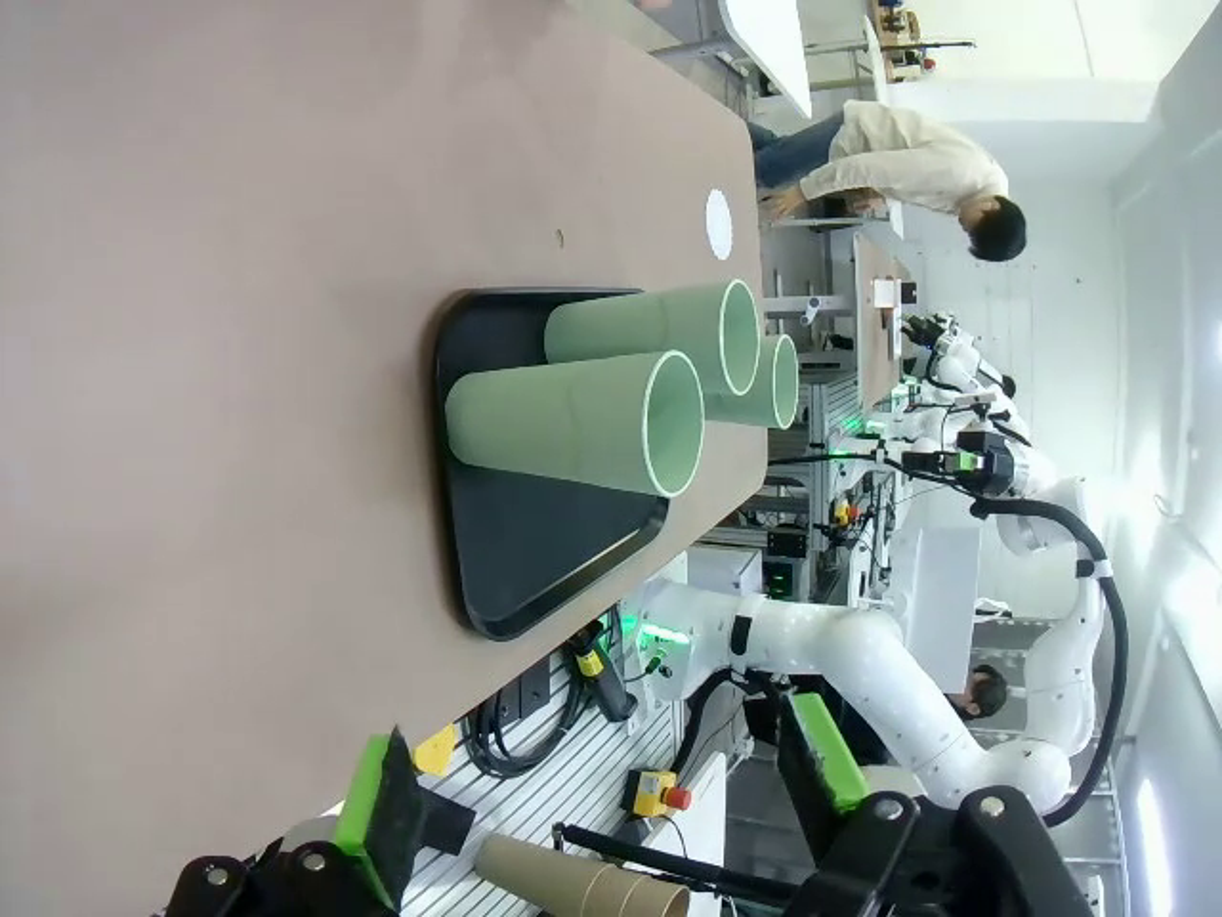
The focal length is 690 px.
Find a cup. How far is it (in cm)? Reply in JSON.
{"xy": [711, 323], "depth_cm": 46.9}
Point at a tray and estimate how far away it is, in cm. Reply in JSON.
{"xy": [531, 539], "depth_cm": 55.1}
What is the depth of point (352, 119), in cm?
36.3
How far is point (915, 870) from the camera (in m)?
0.081
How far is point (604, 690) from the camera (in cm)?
90.4
